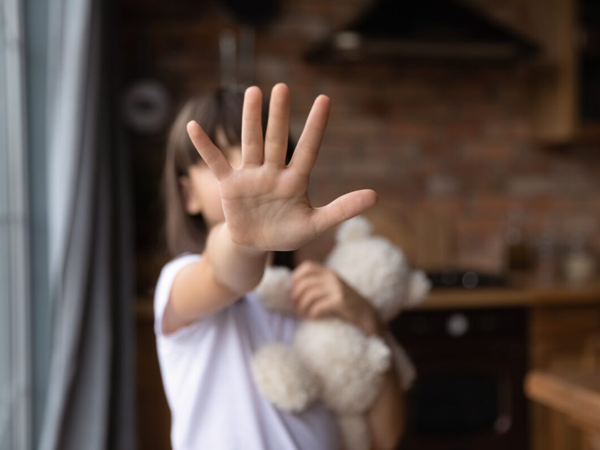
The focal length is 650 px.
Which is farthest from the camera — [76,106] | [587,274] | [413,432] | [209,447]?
[587,274]

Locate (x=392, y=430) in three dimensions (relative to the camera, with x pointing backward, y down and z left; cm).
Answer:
(-87, 28, -13)

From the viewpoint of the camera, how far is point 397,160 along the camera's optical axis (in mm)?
2845

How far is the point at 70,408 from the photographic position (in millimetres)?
1556

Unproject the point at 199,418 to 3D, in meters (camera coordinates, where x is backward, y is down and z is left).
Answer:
(-0.81, 0.24, 0.13)

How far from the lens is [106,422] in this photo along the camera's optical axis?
1.64m

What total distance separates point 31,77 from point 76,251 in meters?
0.57

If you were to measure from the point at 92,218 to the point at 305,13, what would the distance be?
151 cm

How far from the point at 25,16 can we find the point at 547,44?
6.90 feet

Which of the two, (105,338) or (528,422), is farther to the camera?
(528,422)

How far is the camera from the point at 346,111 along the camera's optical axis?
2783 millimetres

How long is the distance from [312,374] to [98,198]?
1.04 metres

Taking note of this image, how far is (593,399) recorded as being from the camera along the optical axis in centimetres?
121

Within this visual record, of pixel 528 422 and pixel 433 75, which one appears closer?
pixel 528 422

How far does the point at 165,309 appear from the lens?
31.6 inches

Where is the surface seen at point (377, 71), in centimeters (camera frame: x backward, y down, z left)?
(-280, -67, -33)

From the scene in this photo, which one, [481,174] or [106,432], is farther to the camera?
[481,174]

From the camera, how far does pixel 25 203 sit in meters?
1.77

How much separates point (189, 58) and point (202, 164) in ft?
6.26

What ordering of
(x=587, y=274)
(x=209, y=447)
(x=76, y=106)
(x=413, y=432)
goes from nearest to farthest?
(x=209, y=447)
(x=76, y=106)
(x=413, y=432)
(x=587, y=274)

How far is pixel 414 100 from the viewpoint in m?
2.85

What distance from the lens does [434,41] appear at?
2.37 meters

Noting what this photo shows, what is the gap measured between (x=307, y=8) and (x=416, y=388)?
161 cm
